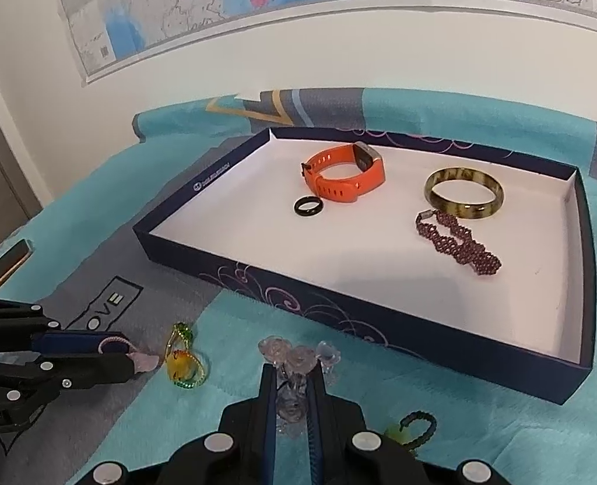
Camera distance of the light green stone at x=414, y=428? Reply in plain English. Roughly 13.1 centimeters from the viewpoint.
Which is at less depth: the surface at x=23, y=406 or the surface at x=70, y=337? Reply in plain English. The surface at x=23, y=406 sits closer.
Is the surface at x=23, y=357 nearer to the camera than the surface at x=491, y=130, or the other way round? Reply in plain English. Looks like the surface at x=23, y=357.
